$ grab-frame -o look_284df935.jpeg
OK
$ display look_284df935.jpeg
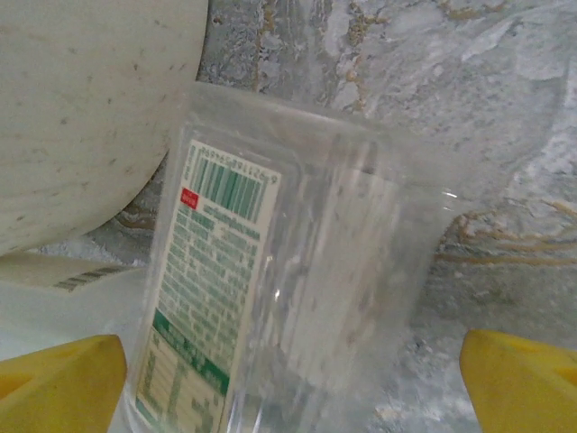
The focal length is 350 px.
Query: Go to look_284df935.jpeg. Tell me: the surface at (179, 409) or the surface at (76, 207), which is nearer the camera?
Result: the surface at (179, 409)
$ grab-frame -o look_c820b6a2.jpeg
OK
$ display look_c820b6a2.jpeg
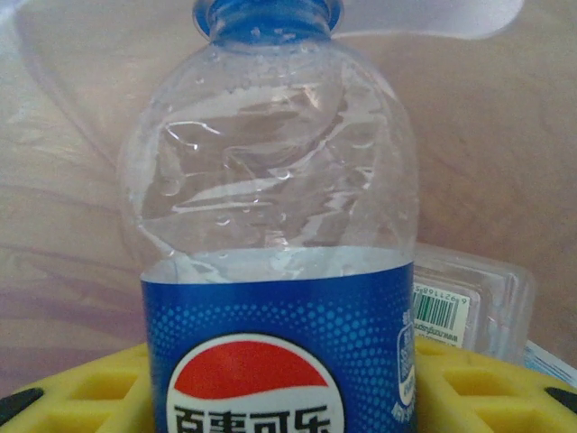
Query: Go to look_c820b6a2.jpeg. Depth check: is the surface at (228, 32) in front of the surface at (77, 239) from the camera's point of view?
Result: yes
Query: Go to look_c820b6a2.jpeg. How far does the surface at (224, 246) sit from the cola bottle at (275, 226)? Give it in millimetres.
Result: 10 millimetres
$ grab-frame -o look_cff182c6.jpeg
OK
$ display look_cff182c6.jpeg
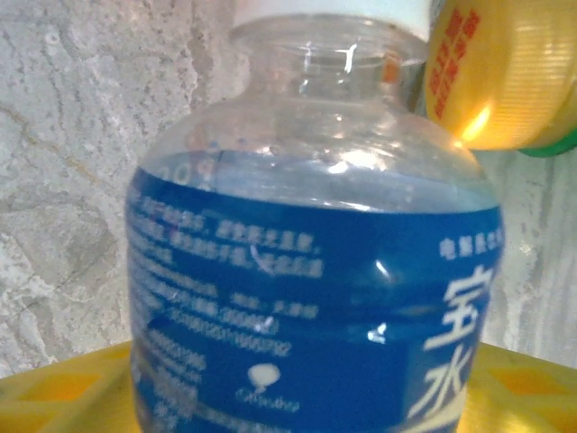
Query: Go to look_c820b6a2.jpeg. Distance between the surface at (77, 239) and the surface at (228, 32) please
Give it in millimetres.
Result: 108 millimetres
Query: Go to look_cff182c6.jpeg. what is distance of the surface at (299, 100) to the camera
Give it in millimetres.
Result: 62 millimetres
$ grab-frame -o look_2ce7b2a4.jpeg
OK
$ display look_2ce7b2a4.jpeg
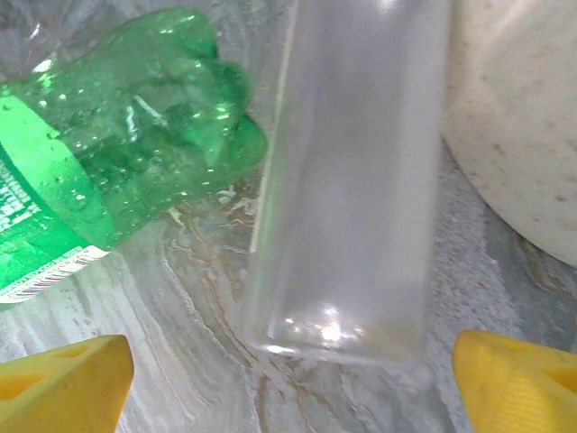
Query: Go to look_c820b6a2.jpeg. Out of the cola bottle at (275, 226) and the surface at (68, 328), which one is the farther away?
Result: the surface at (68, 328)
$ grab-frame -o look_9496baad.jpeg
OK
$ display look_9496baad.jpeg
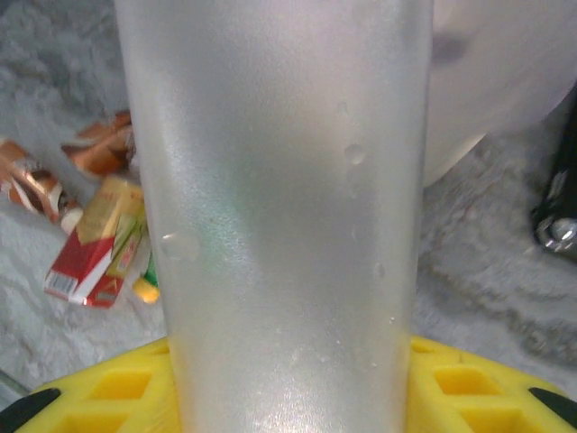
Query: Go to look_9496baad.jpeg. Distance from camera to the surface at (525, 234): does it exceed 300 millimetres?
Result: yes
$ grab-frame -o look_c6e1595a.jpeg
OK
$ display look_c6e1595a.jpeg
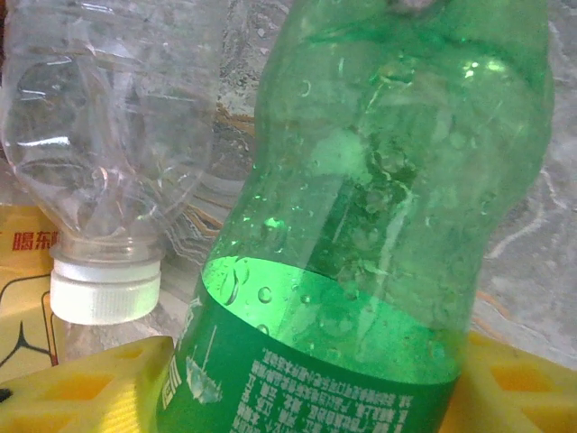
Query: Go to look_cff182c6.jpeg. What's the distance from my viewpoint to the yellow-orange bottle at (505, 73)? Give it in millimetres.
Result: 54 millimetres
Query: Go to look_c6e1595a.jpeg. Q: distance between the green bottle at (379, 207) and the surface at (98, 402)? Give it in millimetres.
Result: 59 millimetres
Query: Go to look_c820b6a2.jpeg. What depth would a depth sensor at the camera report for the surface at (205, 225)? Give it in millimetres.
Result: 65 millimetres
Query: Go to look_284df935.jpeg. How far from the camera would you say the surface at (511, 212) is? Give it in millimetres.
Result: 102 millimetres
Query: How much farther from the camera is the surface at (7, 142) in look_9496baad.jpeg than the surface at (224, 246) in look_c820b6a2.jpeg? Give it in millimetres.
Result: 375 millimetres
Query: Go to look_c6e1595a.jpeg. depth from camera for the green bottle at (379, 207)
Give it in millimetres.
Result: 64 millimetres
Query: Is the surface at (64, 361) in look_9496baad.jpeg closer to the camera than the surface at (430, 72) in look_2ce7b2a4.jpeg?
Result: no
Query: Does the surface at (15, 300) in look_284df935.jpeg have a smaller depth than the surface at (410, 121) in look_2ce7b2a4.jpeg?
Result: yes
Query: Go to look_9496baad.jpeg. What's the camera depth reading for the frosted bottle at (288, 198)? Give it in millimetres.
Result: 61 millimetres
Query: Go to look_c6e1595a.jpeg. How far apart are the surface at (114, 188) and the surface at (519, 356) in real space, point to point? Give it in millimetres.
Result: 119 millimetres
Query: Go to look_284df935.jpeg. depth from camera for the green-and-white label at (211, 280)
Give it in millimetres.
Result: 69 millimetres
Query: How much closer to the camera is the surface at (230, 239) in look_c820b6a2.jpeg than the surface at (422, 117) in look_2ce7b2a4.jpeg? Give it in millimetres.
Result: 111 millimetres
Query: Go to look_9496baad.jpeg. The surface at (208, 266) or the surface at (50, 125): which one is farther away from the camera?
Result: the surface at (50, 125)
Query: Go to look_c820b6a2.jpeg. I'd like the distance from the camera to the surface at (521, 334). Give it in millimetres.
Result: 184 millimetres
